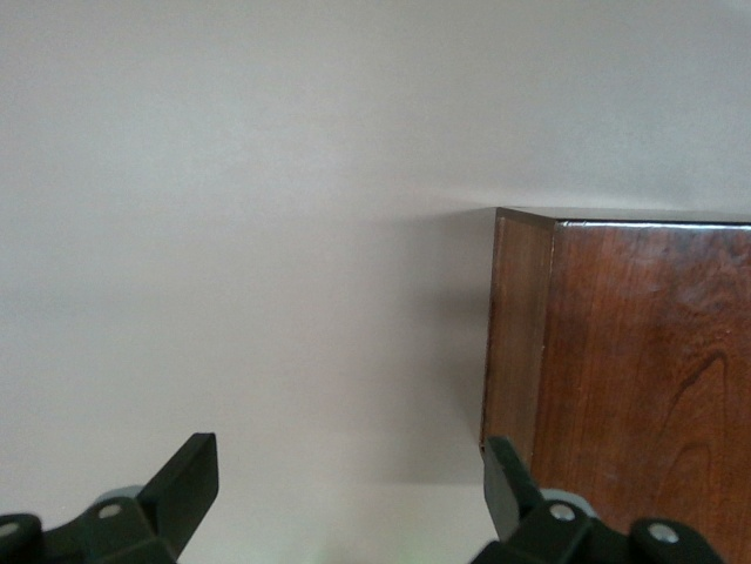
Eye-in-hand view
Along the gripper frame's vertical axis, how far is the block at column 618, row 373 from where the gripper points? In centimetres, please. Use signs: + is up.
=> -3.7
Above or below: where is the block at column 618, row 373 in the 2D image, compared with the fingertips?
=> above
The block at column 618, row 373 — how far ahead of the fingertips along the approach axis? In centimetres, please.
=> 24.4
